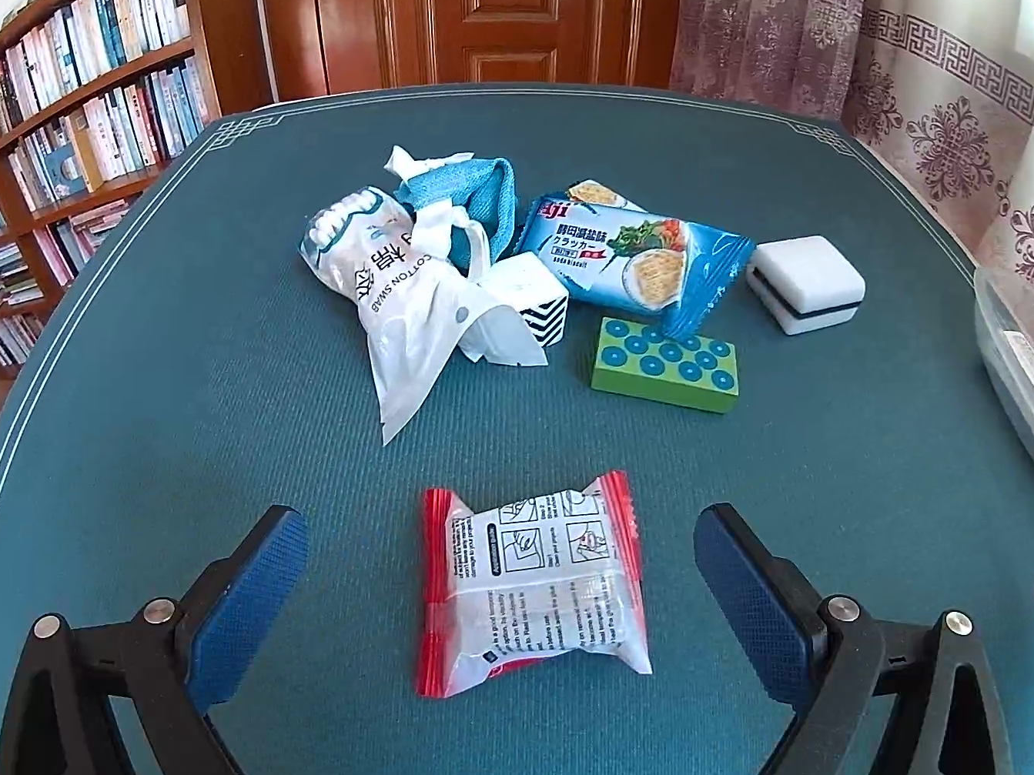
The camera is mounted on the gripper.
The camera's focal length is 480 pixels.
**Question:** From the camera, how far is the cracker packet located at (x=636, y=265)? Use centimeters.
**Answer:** 19.3 centimeters

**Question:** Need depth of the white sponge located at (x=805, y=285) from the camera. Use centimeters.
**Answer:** 19.6 centimeters

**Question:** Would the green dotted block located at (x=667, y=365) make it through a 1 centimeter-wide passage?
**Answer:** no

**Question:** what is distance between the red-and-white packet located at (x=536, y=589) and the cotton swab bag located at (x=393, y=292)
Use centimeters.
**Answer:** 11.3 centimeters

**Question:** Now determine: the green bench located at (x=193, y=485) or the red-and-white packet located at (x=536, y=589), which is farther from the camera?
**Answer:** the green bench

